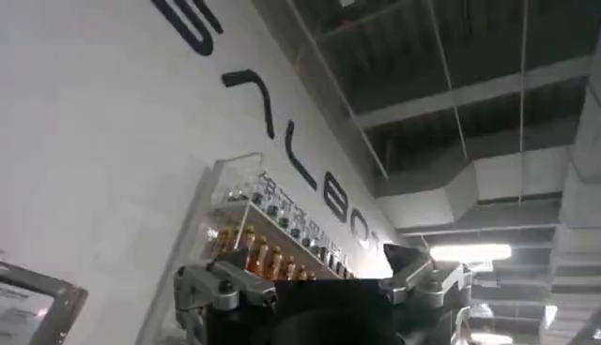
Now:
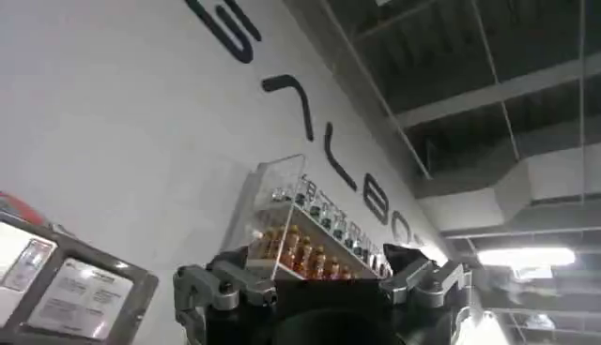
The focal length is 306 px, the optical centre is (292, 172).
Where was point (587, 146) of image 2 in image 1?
[525, 152]
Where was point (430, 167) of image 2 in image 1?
[388, 167]
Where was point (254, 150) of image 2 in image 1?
[212, 147]
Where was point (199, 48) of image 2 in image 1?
[154, 37]
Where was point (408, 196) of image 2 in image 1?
[367, 195]
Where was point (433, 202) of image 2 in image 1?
[390, 201]
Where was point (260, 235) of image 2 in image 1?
[215, 235]
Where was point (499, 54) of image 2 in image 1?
[453, 62]
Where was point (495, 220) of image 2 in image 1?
[445, 219]
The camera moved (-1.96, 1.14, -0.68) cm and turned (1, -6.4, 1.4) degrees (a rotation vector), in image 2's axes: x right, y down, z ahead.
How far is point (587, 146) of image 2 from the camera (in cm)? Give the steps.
In image 1: (525, 152)
Lens distortion: small
Without the rotation = (525, 152) rotated by (-1, 6.4, -1.4) degrees = (583, 149)
Shift in x = 583 - 587 = -4 px, too small to triangulate
Estimated depth ≈ 122.4 cm
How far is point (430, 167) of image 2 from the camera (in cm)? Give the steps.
In image 1: (388, 167)
Lens distortion: small
Without the rotation = (388, 167) rotated by (-1, 6.4, -1.4) degrees = (427, 169)
Shift in x = 427 - 430 = -3 px, too small to triangulate
Estimated depth ≈ 157.6 cm
